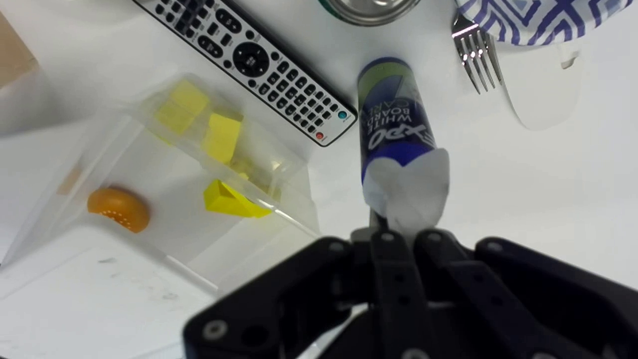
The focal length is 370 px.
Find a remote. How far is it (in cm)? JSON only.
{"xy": [211, 24], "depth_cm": 28.2}
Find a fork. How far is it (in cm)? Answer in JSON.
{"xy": [472, 40], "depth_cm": 29.2}
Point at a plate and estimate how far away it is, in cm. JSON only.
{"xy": [526, 23], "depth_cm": 26.1}
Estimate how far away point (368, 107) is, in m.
0.262
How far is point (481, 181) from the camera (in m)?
0.392
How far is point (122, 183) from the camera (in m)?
0.421
